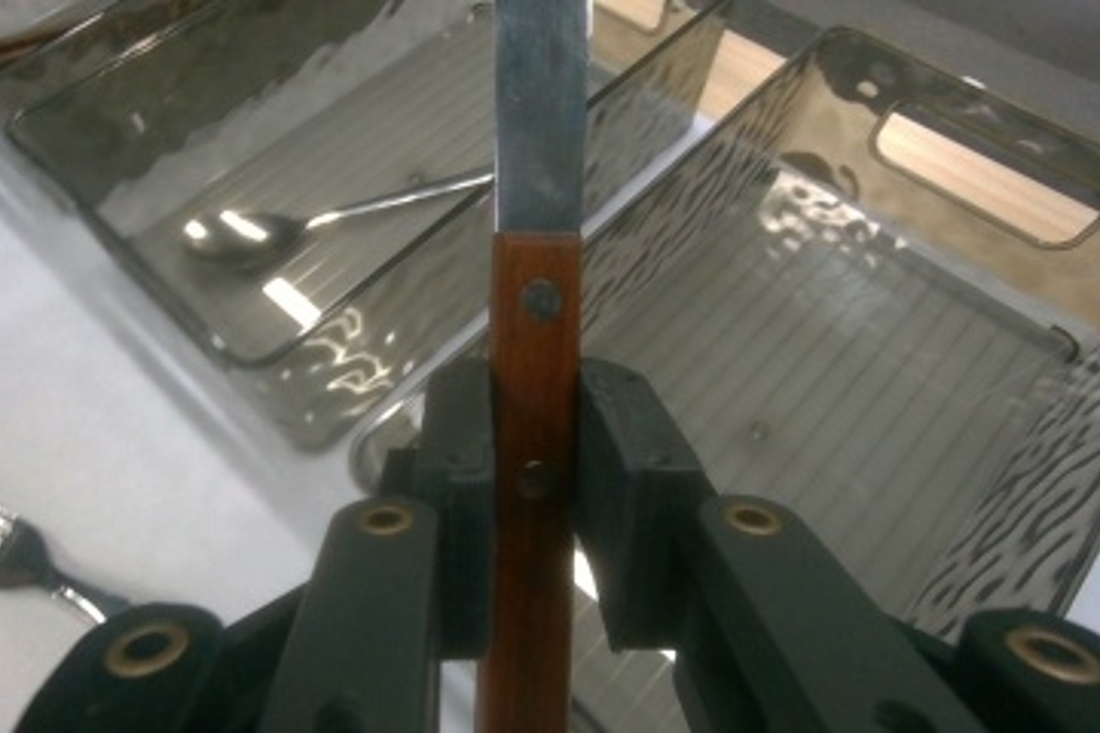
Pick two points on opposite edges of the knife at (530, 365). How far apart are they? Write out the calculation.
Physical span ≈ 1.1 cm
Edge pixels: (493, 365), (575, 367)
Apparent span = √((575 - 493)² + (367 - 365)²) = 82 px
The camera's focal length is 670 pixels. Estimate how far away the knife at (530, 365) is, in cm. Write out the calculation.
Depth = focal length · physical span / apparent span = 670 · 1.1 / 82 = 9.0 cm
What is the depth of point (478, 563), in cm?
7.0
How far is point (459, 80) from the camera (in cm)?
35.9
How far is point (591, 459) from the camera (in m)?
0.08
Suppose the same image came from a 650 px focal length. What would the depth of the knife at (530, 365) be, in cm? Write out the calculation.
Depth = focal length · physical span / apparent span = 650 · 1.1 / 82 = 8.7 cm
